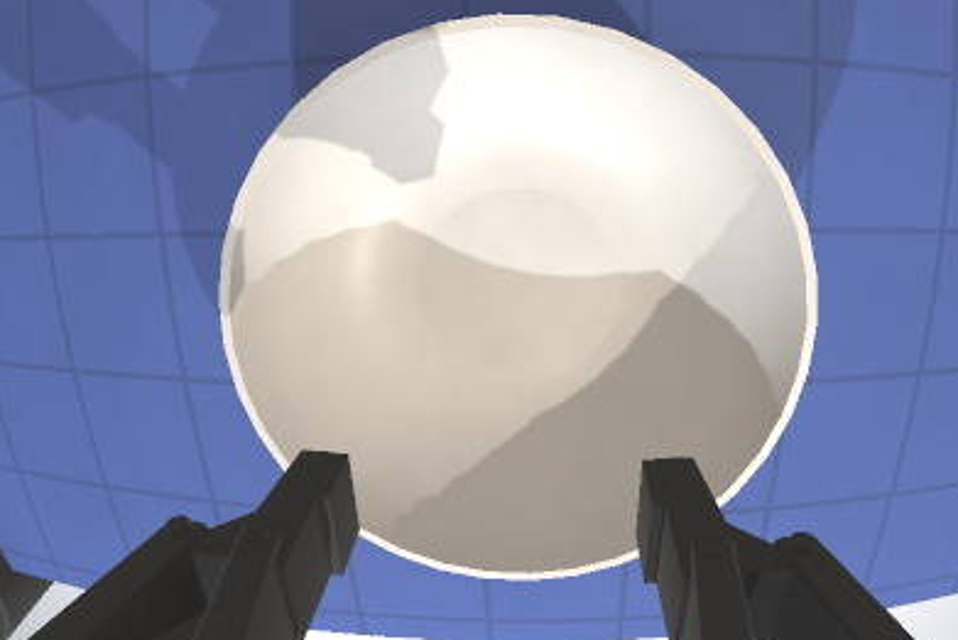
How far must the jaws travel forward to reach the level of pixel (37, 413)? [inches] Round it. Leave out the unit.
4
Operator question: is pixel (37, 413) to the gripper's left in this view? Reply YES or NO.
YES.
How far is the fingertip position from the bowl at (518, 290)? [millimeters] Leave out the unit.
91
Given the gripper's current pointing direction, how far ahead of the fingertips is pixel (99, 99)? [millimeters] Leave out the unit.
92
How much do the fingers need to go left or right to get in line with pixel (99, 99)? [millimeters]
left by 146
